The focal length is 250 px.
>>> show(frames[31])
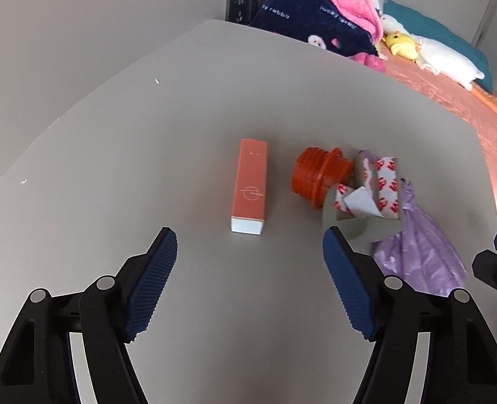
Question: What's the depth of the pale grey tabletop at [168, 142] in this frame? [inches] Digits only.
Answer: 7.9

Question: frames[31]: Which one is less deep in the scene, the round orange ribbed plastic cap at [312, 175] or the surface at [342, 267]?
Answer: surface at [342, 267]

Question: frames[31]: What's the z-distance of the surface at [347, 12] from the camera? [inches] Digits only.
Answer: 15.2

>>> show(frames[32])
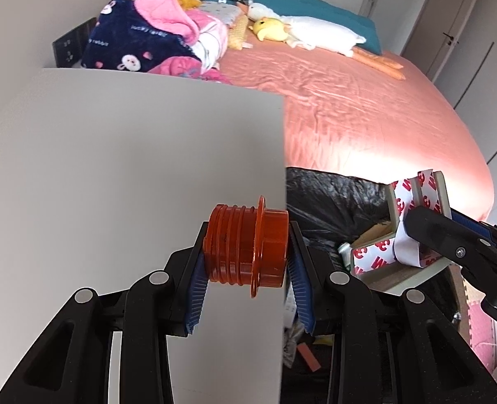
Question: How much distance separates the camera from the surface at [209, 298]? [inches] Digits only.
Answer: 7.9

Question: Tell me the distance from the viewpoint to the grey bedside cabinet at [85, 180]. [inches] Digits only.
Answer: 9.3

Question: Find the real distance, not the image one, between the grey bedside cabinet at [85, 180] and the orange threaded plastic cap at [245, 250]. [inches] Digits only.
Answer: 9.1

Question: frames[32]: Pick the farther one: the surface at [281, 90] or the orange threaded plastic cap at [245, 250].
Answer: surface at [281, 90]

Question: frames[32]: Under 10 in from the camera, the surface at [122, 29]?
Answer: No.

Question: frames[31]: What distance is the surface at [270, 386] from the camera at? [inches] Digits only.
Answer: 4.6

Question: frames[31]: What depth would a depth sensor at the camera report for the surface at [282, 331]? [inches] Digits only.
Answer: 5.4

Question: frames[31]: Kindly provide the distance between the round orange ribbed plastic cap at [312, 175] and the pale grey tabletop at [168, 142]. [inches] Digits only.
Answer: 4.7

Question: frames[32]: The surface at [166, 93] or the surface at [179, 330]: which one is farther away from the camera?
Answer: surface at [166, 93]

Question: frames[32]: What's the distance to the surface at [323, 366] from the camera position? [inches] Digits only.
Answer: 16.3

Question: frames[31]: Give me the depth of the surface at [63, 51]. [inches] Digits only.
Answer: 6.5

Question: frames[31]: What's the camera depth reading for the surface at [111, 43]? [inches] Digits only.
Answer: 8.4

